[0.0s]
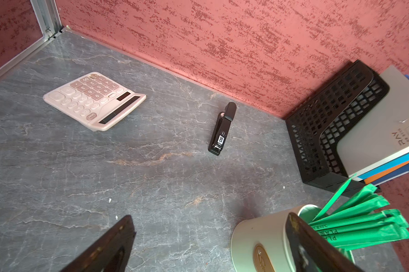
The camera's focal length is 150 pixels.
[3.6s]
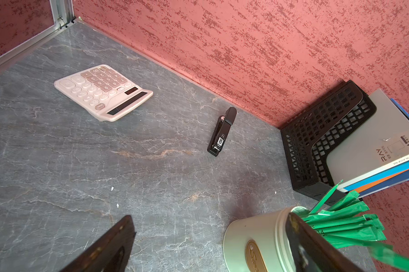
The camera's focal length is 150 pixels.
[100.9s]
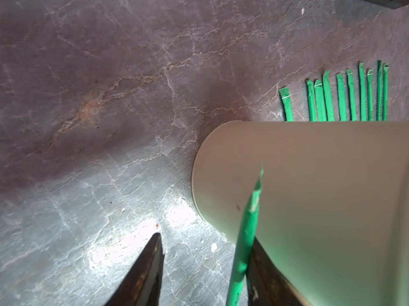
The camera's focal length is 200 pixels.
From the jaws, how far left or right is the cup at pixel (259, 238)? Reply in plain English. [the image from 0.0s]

Roughly 76 mm right for the cup at pixel (259, 238).

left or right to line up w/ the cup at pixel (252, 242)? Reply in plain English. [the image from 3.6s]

Confirmed: right.

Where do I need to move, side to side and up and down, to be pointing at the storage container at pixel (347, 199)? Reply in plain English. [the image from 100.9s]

It needs 57 mm right and 31 mm up.

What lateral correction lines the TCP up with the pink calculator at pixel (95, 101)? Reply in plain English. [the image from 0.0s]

Close to 231 mm left.

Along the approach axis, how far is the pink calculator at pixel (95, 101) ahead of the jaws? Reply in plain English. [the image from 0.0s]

242 mm from the fingertips.

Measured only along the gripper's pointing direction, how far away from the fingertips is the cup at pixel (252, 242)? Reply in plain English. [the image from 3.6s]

About 83 mm.

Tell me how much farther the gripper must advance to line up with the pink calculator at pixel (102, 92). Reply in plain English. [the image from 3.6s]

Close to 260 mm.

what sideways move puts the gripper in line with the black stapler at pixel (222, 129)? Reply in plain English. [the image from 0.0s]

Probably 32 mm right.

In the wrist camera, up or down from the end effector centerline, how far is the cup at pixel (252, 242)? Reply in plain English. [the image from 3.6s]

167 mm down.

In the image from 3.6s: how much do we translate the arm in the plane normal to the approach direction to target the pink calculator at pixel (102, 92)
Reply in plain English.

222 mm left and 19 mm up, roughly.

